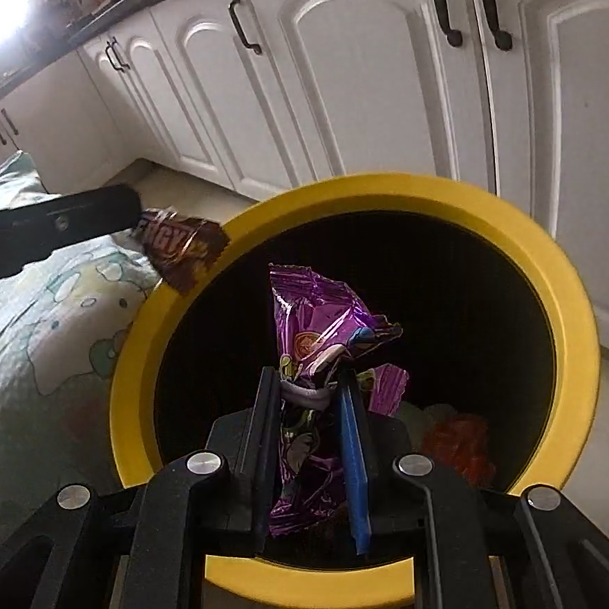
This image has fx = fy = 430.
### pos of the brown wrapper relative to cam, x right, y down, z forward, in centimeters
(-4.8, -1.2, 15.7)

